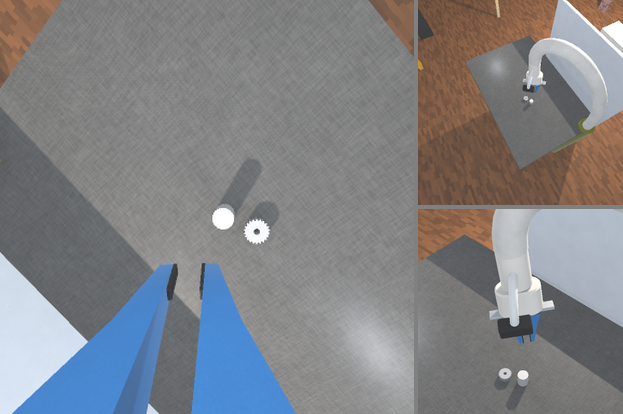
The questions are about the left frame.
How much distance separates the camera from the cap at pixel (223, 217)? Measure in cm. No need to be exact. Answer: 22 cm
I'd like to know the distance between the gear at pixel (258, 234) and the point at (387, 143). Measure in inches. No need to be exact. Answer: 6 in
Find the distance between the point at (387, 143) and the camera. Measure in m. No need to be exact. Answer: 0.21 m
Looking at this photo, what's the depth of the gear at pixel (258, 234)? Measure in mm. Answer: 231 mm
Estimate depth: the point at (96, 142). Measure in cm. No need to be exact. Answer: 25 cm
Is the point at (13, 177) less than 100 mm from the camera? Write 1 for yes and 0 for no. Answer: 0
